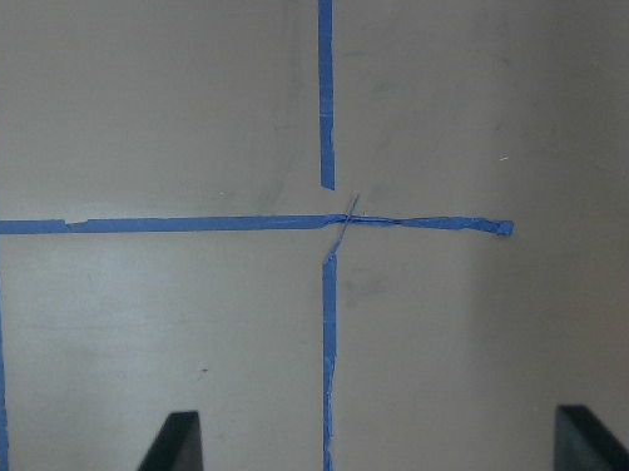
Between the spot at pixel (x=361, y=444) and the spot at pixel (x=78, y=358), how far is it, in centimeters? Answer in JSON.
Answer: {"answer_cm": 22.2}
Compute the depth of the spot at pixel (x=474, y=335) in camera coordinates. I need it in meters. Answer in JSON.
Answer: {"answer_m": 0.441}
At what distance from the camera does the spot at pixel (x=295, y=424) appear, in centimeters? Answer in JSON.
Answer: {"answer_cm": 44.9}
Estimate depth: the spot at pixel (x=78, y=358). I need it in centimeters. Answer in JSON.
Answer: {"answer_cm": 44.1}
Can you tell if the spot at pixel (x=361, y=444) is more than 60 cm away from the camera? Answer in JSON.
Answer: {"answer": false}
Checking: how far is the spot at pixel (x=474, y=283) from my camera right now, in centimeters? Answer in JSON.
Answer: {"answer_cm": 43.6}
